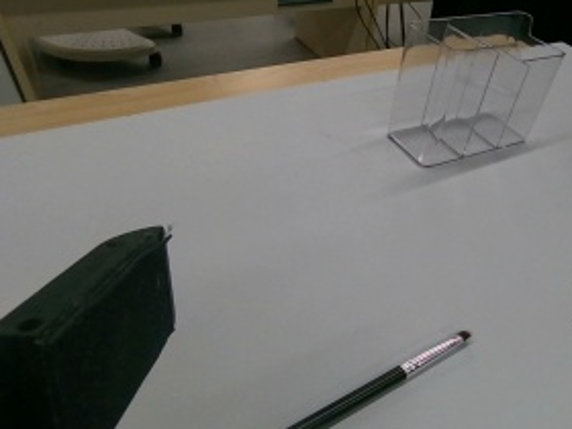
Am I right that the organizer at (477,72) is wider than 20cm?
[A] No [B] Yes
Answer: [A]
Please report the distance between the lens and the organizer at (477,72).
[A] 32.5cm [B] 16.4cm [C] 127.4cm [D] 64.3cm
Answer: [A]
